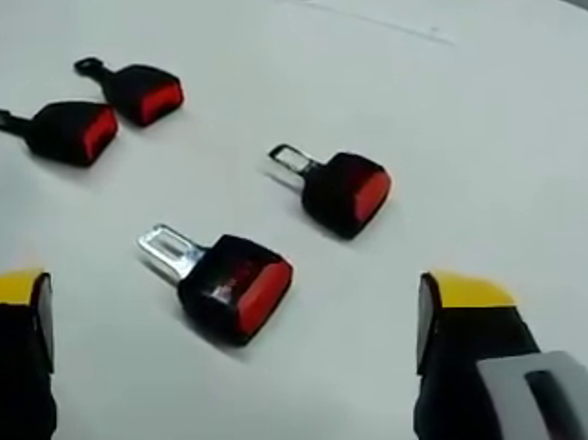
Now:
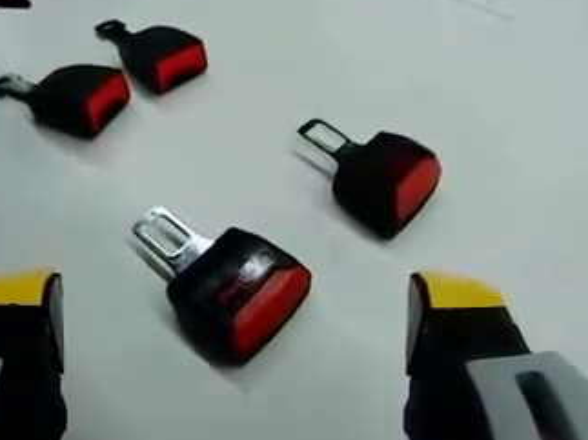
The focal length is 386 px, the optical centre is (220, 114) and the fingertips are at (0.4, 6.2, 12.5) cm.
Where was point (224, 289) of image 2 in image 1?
[226, 283]
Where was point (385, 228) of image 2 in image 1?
[346, 230]
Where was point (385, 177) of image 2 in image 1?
[344, 189]
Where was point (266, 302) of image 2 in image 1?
[261, 292]
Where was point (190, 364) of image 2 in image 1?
[198, 349]
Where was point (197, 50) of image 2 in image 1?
[175, 87]
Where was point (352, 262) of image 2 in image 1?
[322, 258]
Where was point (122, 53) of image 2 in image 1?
[105, 90]
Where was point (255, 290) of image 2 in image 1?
[251, 282]
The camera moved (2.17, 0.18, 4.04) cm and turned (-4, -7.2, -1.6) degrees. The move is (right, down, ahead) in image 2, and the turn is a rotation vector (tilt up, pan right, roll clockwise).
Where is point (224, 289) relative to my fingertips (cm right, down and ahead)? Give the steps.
Match in image 1: (226, 283)
Lens distortion: large, but it mostly cancels out here
Corrected for the turn = (226, 283) rotated by (4, 7.2, 1.6) degrees = (270, 254)
Shift in x = 270 - 224 = 46 px
Pixels from centre = 270 - 220 = 50 px
Depth = (focal length * move right - pixels from centre * move ahead) / shift = (386 * 2.17 - 50 * 4.04) / 46 = (837.62 - 202) / 46 = 635.62 / 46 = 13.8 cm
Right of the camera ≈ 0.2 cm
Down from the camera ≈ 6.8 cm
Offset = (right, down, depth) - fingertips = (0.2, 6.8, 13.8) - (0.4, 6.2, 12.5) = (-0.2, 0.6, 1.3) cm
Would closing now pinch that exact spot? maybe
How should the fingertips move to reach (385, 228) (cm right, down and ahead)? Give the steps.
Match in image 1: (346, 230)
Lens distortion: large, but it mostly cancels out here
Corrected for the turn = (346, 230) rotated by (4, 7.2, 1.6) degrees = (396, 210)
Shift in y = 210 - 228 = -18 px
Pixels from centre = 210 - 114 = 96 px
Depth = (focal length * move down - pixels from centre * move ahead) / shift = (386 * 0.18 - 96 * 4.04) / (-18) = (69.48 - 387.84) / (-18) = -318.36 / (-18) = 17.7 cm
Right of the camera ≈ 8.4 cm
Down from the camera ≈ 5.8 cm
Offset = (right, down, depth) - fingertips = (8.4, 5.8, 17.7) - (0.4, 6.2, 12.5) = (8.0, -0.4, 5.2) cm
Would closing now pinch that exact spot? no
